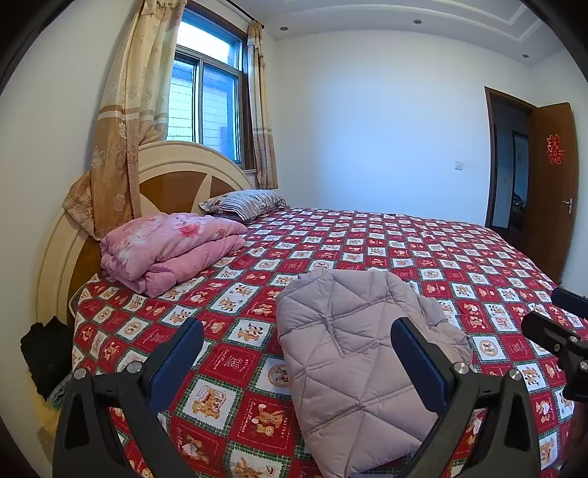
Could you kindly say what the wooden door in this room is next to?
The wooden door is next to the open doorway.
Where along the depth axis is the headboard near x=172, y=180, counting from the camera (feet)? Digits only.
3.6
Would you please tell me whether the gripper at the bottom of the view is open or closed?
The gripper is open.
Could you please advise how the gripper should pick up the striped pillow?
Gently pinch one edge and lift
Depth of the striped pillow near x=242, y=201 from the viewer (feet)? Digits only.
4.3
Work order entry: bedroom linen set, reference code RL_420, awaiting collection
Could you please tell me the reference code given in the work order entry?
RL_420
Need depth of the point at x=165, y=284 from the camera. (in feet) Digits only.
1.9
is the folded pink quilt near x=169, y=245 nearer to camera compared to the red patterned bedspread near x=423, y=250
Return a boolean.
true
